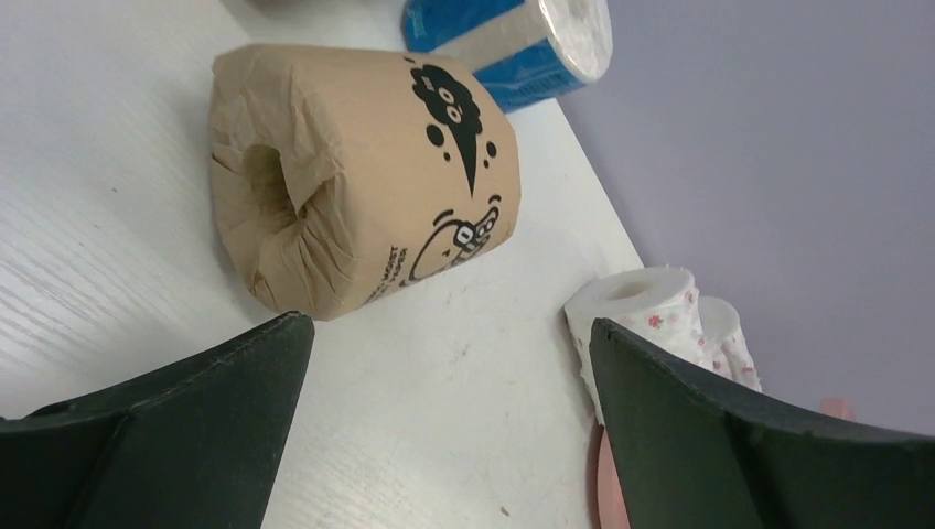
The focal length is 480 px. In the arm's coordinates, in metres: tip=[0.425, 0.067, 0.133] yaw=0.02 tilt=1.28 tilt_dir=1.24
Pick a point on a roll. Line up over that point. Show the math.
Roll: pixel (365, 154)
Spot straight below the gripper: (259, 342)
Gap right in the picture ≈ -0.019 m (as if seen from straight overhead; perspective puts the point's pixel right of the landing spot)
Gap up in the picture ≈ 0.058 m
Picture right, in the arm's axes = (cos(yaw), sin(yaw)) = (cos(0.02), sin(0.02)) = (1.000, 0.020)
Picture up, in the arm's axes = (-sin(yaw), cos(yaw)) = (-0.020, 1.000)
Move = gap right × picture right + gap up × picture up = -0.019 × (1.000, 0.020) + 0.058 × (-0.020, 1.000) = (-0.020, 0.058) m
Goal = tip + move = (0.425, 0.067) + (-0.020, 0.058) = (0.405, 0.125) m
Distance to move = √((-0.020)² + 0.058²) = 0.061 m
Already lined up (within 0.02 m)? 0.061 ≥ 0.02, so no
